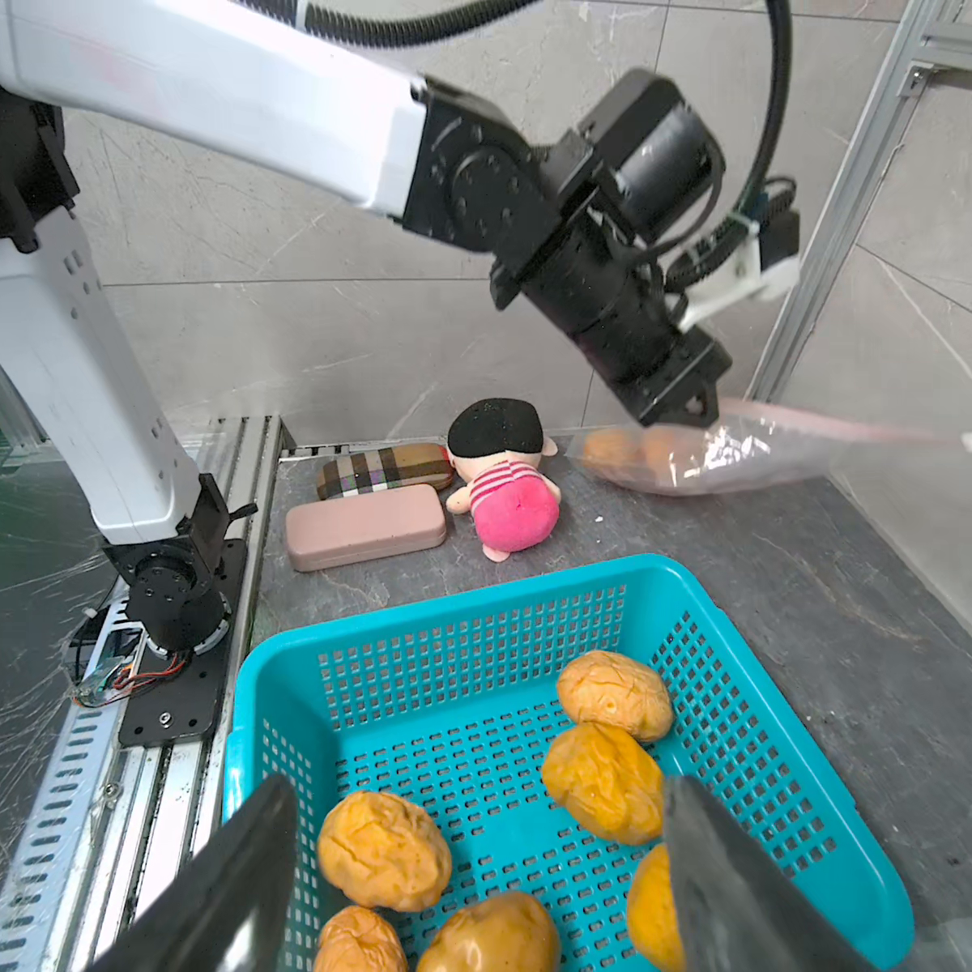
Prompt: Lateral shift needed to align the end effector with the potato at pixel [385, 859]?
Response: Left 6.5 centimetres

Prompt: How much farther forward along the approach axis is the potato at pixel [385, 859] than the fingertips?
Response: ~13.9 centimetres

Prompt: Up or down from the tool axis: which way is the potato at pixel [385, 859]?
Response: Down

